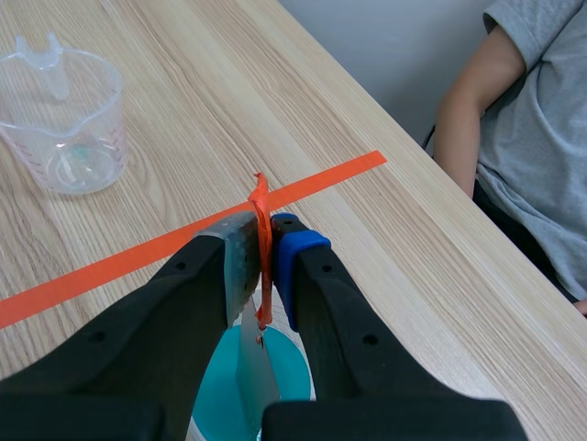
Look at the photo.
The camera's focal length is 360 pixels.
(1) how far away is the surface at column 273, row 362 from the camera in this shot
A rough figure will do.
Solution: 10 in
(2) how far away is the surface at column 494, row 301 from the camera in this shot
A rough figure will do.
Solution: 14 in
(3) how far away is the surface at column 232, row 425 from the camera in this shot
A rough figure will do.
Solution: 9 in
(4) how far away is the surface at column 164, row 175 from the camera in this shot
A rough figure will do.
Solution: 13 in
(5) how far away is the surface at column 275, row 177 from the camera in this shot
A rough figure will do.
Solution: 15 in
